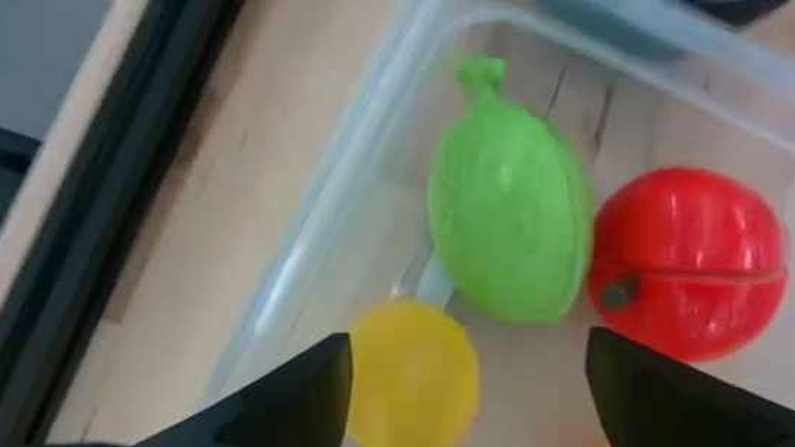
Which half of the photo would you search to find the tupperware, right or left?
Right
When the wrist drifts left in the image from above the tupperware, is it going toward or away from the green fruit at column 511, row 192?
Toward
